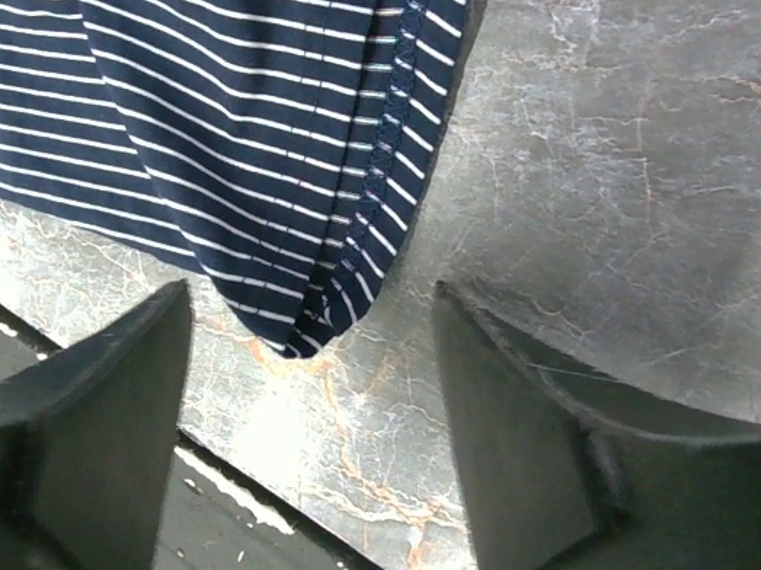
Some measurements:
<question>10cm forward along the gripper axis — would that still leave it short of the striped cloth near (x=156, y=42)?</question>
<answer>No.</answer>
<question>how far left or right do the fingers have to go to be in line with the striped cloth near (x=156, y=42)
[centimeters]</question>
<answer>Left 4.2cm.</answer>
